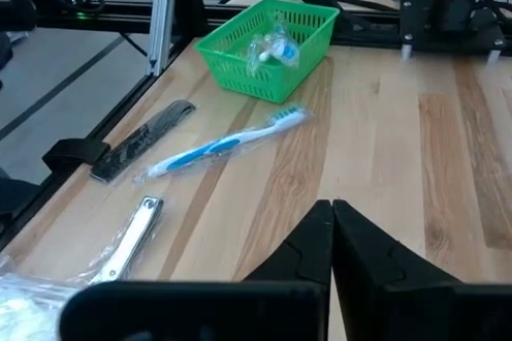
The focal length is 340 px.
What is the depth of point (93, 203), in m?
0.289
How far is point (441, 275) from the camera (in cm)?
6.1
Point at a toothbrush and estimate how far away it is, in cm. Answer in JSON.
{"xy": [293, 115], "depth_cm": 34.8}
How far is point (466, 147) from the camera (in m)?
0.319
